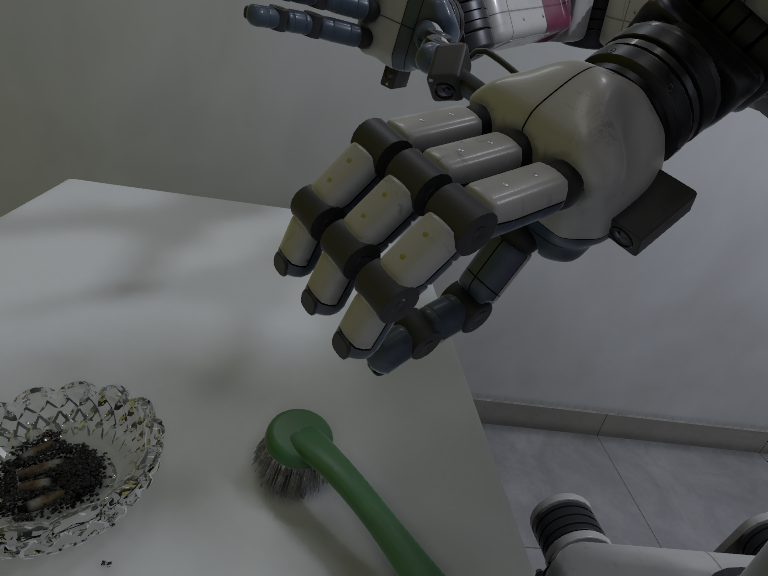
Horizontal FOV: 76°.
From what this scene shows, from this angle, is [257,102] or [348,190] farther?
[257,102]

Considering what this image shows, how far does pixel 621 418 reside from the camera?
62.87 inches

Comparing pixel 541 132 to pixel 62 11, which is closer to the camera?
pixel 541 132

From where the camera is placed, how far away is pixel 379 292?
0.515 feet

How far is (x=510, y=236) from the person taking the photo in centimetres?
24.1

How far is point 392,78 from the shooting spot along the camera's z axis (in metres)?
0.465

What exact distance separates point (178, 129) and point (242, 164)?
16.0 cm

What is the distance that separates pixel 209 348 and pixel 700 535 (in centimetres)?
150.0

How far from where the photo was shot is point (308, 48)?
3.513 feet

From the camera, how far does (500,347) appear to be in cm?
146.0

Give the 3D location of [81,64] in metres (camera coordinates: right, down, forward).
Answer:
(-0.661, -0.488, 1.070)

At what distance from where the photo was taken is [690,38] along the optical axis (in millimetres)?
201

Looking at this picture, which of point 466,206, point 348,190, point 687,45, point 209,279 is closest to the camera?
point 466,206

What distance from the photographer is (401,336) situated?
0.245 m

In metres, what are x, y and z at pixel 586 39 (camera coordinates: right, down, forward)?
(0.293, -0.359, 0.707)

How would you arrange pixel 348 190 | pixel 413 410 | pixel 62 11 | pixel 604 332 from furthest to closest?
pixel 604 332
pixel 62 11
pixel 413 410
pixel 348 190

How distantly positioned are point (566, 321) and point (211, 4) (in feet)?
3.930

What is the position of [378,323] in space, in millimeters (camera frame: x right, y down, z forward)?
(-2, 12, 163)

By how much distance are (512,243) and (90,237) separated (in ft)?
1.651

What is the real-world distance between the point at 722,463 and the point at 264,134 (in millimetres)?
1744

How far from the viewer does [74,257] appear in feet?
1.664

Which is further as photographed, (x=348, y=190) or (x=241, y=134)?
(x=241, y=134)

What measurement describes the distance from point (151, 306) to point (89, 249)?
14.0 cm
